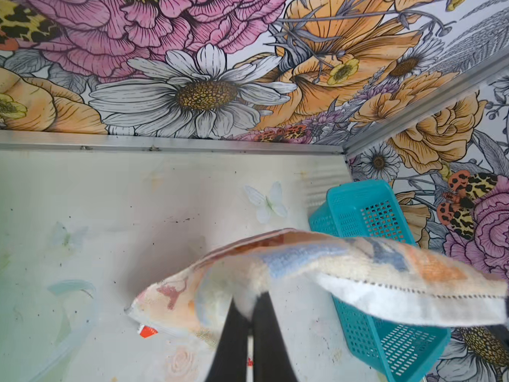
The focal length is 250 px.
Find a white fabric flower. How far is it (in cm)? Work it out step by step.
Position in the image: (183, 102)
Endpoints: (96, 88), (288, 93)
Span in the image = sqrt((288 - 96)^2 + (93 - 88)^2) = 192 px
Actual span: about 31.8 cm
Depth = focal length * actual span / span in the image = 250 * 31.8 / 192 = 41.4 cm
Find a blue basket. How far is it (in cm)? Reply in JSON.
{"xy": [359, 210], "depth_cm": 71.4}
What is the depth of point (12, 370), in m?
0.290
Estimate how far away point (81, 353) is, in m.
0.325
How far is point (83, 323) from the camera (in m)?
0.336
